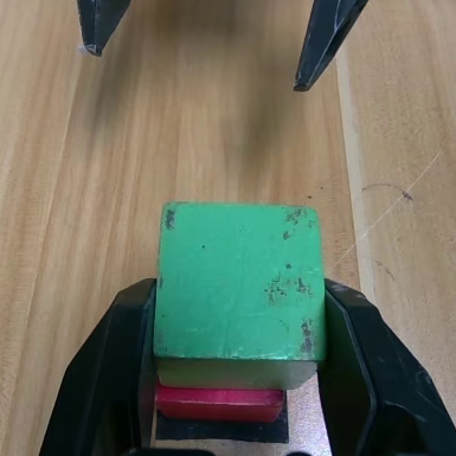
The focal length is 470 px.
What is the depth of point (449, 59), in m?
0.249
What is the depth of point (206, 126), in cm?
23.1
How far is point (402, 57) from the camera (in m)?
0.251
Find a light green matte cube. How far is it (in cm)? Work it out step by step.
Pixel: (241, 315)
Endpoints: (157, 294), (324, 298)
Span in pixels = √((324 - 157)² + (298 - 294)²) = 167 px
Physical span ≈ 3.9 cm
Distance from the camera = focal length × physical span / span in pixels = 470 × 3.9 / 167 = 11.0 cm
